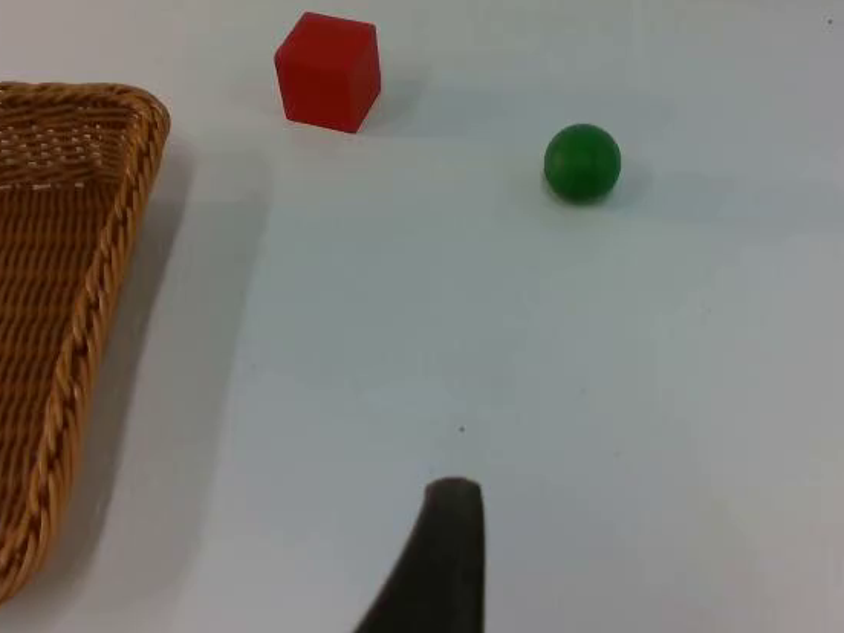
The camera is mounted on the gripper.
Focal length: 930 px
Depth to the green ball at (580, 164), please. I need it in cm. 51.5
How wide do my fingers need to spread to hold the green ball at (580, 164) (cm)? 4.3
